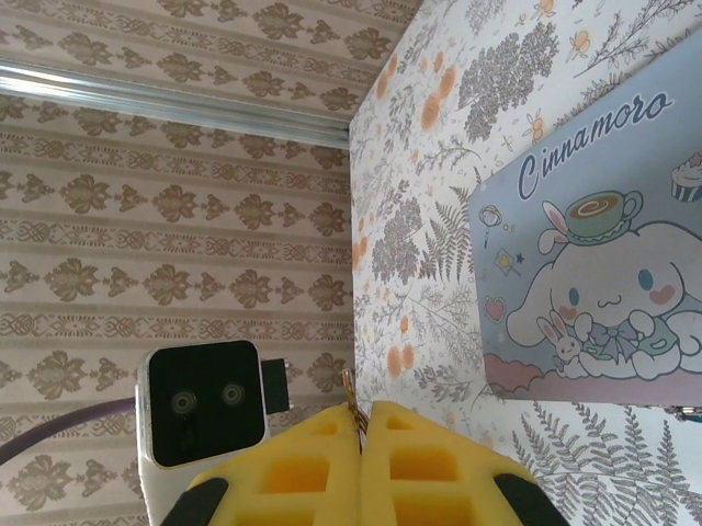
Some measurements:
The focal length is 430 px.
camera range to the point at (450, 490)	2.4 inches
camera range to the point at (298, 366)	28.9 inches
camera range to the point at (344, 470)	2.6 inches
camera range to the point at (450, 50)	18.1 inches
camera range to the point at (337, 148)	34.0 inches
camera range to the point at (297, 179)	32.3 inches
